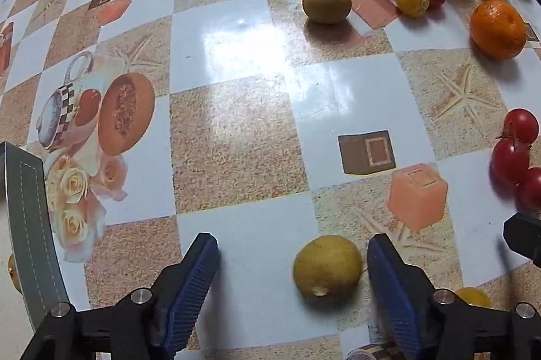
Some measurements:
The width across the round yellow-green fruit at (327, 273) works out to 1.1 inches.
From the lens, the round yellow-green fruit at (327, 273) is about 4.0 inches away.
